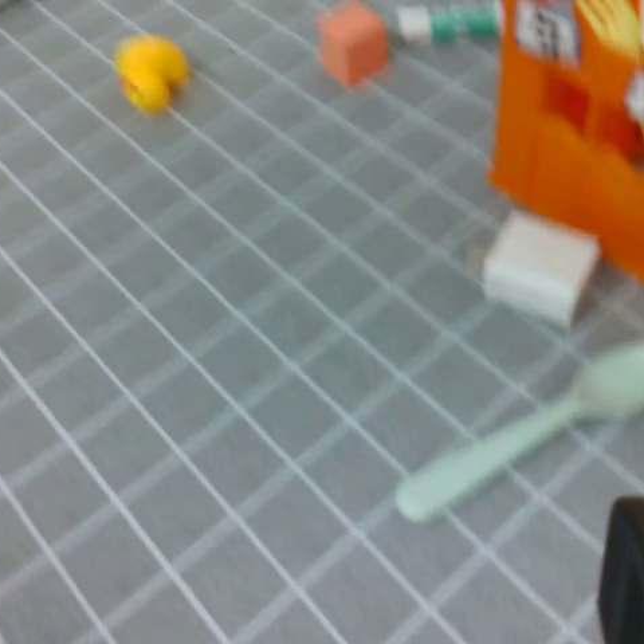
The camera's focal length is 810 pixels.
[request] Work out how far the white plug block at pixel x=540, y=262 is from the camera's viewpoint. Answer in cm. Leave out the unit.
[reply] 46
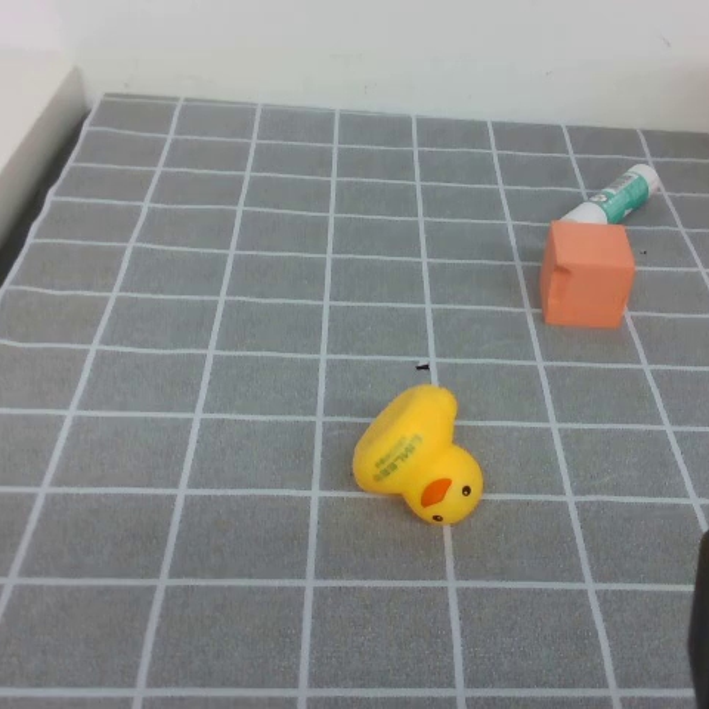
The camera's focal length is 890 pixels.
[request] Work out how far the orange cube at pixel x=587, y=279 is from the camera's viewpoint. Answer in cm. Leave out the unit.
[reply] 41
